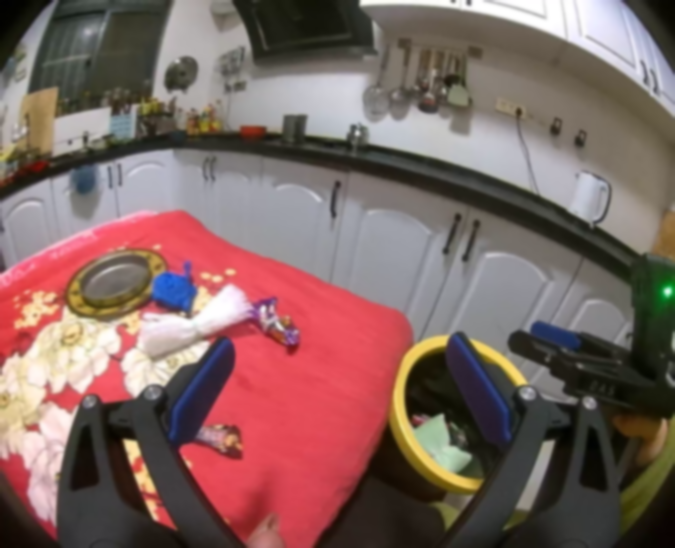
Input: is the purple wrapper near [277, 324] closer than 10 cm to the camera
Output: no
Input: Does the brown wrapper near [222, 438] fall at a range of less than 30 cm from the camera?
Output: yes
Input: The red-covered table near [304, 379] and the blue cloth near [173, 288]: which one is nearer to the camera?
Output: The red-covered table is nearer the lens.
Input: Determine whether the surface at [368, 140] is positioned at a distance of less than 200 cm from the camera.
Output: yes
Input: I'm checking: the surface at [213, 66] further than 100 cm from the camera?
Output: yes
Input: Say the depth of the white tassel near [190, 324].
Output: Close to 26.0 cm.
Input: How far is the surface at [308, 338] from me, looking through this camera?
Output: Somewhere near 31.0 cm.
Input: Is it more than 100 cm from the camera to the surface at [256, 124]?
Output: yes
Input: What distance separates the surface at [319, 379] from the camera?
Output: Roughly 25.9 cm from the viewpoint.
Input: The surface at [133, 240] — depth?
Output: Looks like 40.8 cm.
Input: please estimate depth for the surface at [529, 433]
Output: Its depth is about 4.6 cm.
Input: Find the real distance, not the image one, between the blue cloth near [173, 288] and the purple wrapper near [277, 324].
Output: Close to 15.3 cm.
